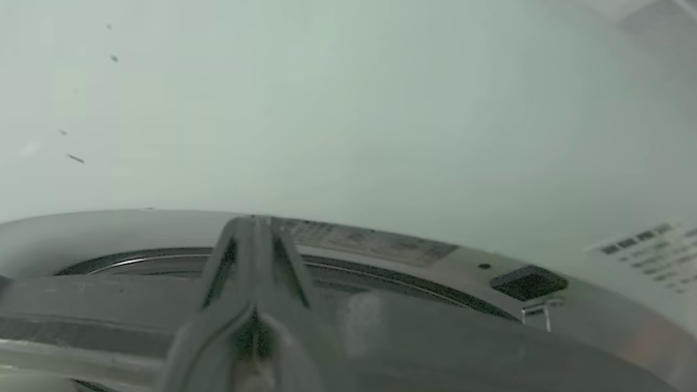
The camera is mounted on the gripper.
Operator: Need depth of pixel [302, 20] from the camera. (in inches)
Robot: approximately 4.3 inches
Operator: How far away from the viewer does pixel [661, 183] sit? (in inches)
Robot: approximately 6.2 inches
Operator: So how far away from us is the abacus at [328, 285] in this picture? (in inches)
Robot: no abacus visible
